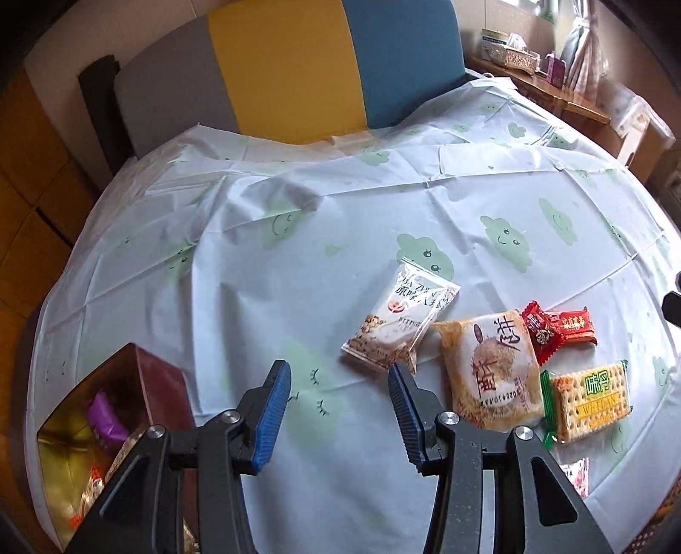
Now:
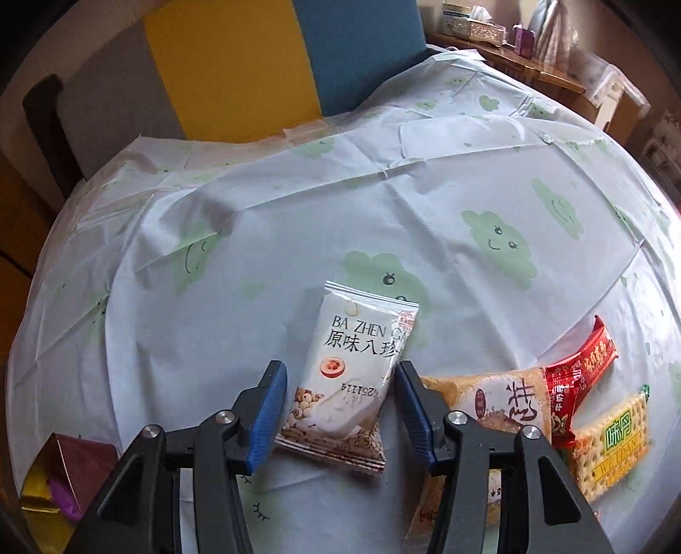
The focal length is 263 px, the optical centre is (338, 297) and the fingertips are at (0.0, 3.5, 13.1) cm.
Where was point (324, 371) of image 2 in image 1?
[390, 308]
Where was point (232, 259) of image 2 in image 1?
[315, 228]
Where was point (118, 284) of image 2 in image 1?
[206, 237]
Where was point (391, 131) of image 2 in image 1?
[433, 151]
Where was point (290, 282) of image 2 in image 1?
[359, 248]
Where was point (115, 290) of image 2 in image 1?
[204, 242]
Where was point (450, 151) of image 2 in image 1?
[476, 172]
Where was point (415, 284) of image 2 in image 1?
[445, 259]
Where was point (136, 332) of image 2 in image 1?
[222, 275]
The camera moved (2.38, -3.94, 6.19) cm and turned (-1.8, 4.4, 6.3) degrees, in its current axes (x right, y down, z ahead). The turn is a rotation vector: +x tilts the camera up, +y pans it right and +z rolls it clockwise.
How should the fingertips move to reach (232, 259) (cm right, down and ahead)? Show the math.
Same point in image 1: (315, 228)
Lens distortion: too large to triangulate
Estimated depth ≈ 15.9 cm
Right of the camera ≈ -6.8 cm
Down from the camera ≈ -2.5 cm
Offset = (right, down, depth) − fingertips = (-6.8, -2.5, 15.9) − (0.0, 3.5, 13.1) = (-6.8, -6.0, 2.8) cm
Would closing now pinch that exact spot? no
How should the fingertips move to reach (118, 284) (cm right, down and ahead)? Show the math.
Same point in image 1: (206, 237)
Lens distortion: too large to triangulate
Estimated depth ≈ 15.4 cm
Right of the camera ≈ -17.6 cm
Down from the camera ≈ -1.1 cm
Offset = (right, down, depth) − fingertips = (-17.6, -1.1, 15.4) − (0.0, 3.5, 13.1) = (-17.6, -4.6, 2.3) cm
Would closing now pinch that exact spot? no
